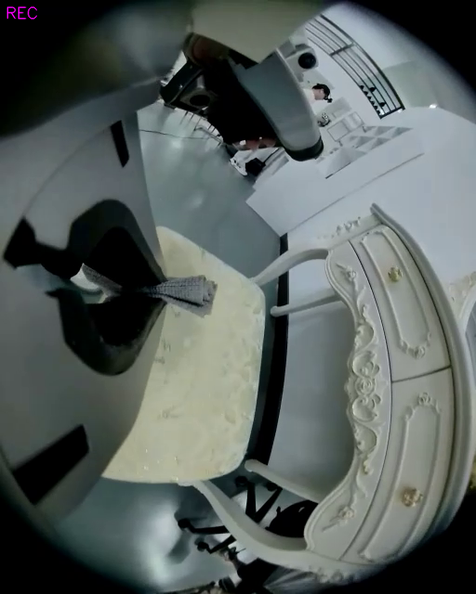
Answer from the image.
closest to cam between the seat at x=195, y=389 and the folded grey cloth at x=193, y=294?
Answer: The folded grey cloth
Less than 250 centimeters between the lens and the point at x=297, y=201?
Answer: Yes
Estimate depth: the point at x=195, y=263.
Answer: Approx. 20.0 centimeters
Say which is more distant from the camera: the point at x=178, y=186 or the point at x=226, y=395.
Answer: The point at x=178, y=186
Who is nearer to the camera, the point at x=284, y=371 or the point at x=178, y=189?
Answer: The point at x=284, y=371
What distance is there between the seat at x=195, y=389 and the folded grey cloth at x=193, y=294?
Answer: Approx. 11.7 centimeters
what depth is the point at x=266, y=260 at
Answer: Approx. 123.0 centimeters
